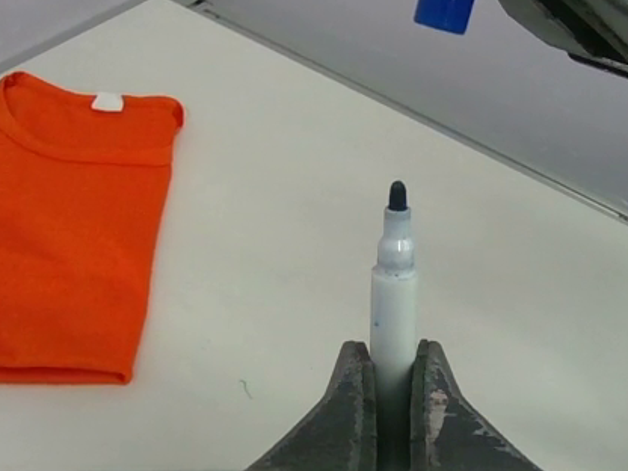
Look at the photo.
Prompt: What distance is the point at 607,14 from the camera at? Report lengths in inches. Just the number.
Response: 4.5

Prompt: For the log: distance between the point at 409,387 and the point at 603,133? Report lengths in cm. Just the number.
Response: 65.6

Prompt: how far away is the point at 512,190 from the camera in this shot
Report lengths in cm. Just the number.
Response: 64.4

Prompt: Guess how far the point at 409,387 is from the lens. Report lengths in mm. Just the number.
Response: 110

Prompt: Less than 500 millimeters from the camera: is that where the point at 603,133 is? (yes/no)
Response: No

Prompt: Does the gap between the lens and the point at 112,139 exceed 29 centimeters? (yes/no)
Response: Yes

